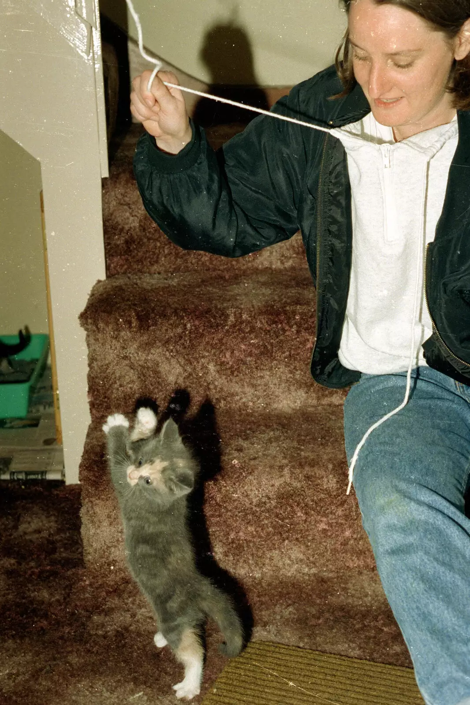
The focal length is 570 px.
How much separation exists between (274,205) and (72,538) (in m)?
0.98

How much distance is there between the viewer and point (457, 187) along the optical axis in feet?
2.82

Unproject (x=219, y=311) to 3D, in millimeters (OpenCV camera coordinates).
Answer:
(-36, -95, 1322)

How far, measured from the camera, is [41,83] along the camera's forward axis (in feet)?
4.07

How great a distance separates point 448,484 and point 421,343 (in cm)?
27

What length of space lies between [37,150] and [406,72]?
859mm

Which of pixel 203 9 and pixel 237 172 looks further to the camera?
pixel 203 9

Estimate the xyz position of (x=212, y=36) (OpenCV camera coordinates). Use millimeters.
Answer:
(-75, -1065, 1925)

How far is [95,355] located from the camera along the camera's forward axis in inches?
53.5

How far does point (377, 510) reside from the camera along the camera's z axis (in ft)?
2.68

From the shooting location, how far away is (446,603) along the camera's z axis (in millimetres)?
717

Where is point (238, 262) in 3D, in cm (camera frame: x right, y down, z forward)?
(1, -24, 154)

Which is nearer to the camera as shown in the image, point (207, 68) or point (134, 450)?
point (134, 450)

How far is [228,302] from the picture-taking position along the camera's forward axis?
1351mm

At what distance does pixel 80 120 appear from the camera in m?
1.27

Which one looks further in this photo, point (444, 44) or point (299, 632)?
point (299, 632)

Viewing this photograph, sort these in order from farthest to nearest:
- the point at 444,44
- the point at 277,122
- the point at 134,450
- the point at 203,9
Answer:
1. the point at 203,9
2. the point at 134,450
3. the point at 277,122
4. the point at 444,44

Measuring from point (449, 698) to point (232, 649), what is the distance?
546 mm

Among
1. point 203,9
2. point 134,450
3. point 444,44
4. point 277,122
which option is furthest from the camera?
point 203,9

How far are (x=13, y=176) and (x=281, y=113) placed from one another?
3.45ft

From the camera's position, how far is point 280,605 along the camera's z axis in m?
1.29

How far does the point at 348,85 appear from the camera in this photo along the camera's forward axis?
3.07 ft

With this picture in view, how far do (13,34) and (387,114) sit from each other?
85 cm
